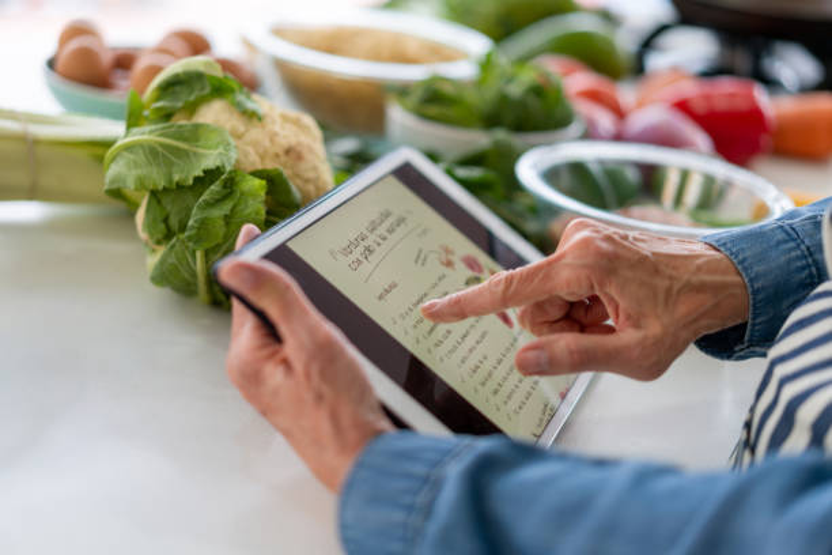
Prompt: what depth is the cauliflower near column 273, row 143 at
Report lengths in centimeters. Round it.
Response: Somewhere near 96 cm.

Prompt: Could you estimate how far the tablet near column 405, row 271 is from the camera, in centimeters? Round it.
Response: Looks like 85 cm.

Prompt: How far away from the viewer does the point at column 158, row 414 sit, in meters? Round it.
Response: Roughly 0.84 m.

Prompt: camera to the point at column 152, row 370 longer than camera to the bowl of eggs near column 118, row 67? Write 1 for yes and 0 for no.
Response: 0

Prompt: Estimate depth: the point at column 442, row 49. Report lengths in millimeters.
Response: I'd say 1375 mm.

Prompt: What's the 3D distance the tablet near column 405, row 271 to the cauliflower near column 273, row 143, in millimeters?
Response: roughly 179 mm

